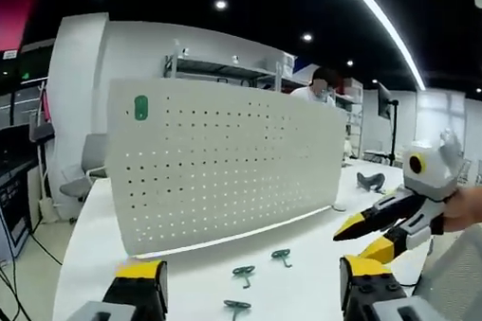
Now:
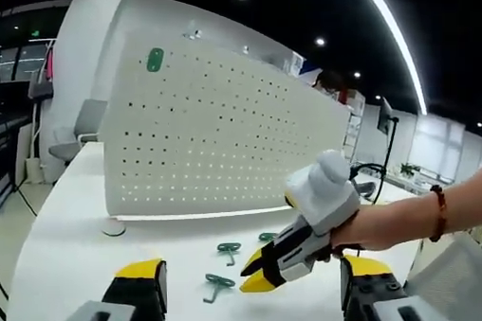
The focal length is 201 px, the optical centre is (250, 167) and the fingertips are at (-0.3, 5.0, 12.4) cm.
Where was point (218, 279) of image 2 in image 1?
[236, 304]
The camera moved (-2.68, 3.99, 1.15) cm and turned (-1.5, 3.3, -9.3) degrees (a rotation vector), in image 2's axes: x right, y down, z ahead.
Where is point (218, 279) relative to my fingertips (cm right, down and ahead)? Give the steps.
Match in image 1: (236, 304)
Lens distortion: too large to triangulate
Depth ≈ 25.5 cm
Right of the camera ≈ -4.5 cm
Down from the camera ≈ 16.2 cm
Offset = (right, down, depth) - fingertips = (-4.5, 16.2, 25.5) - (-0.3, 5.0, 12.4) = (-4.2, 11.2, 13.1) cm
If I closed now, would that point be between the fingertips? no
